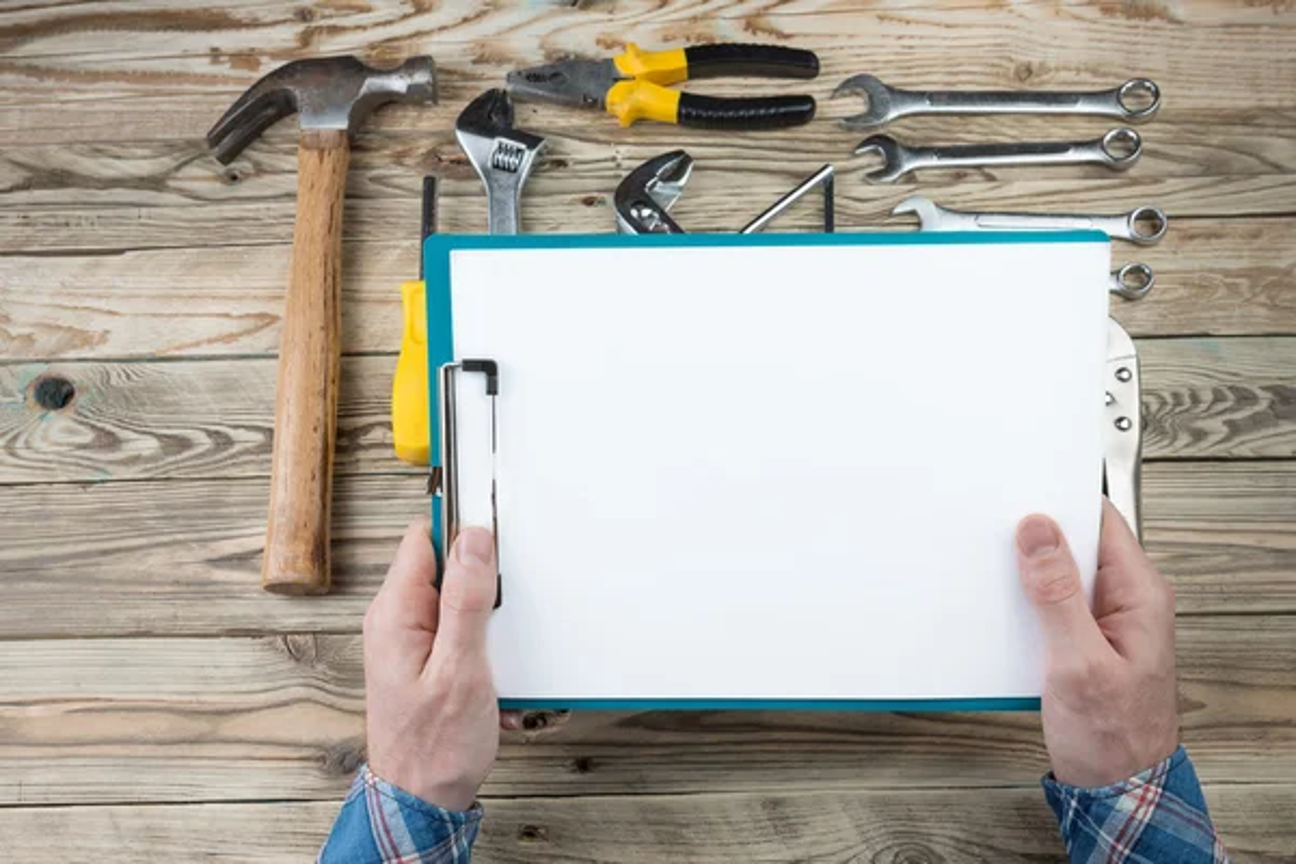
Along the viewing direction, how far away is the pliers at (675, 65)?
=> Approximately 0.783 m.
depth from camera for the screwdriver
=> Approximately 0.713 m.
From where this photo was taken, how far away is the hammer?
=> Approximately 0.766 m.
